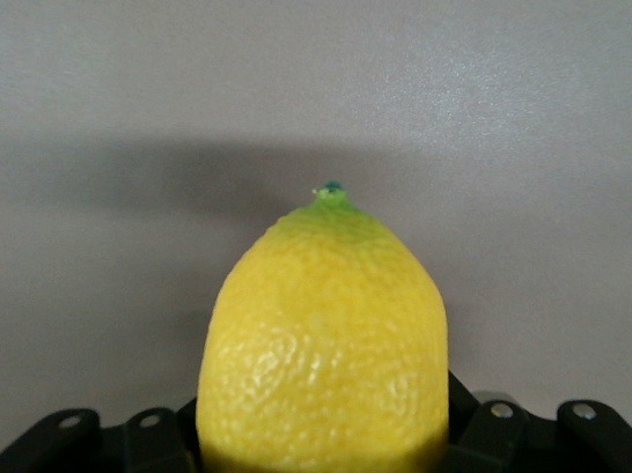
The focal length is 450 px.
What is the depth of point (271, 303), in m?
0.088
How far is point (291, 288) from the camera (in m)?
0.089
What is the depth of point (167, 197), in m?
0.189
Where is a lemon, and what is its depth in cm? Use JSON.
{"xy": [322, 379], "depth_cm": 8.1}
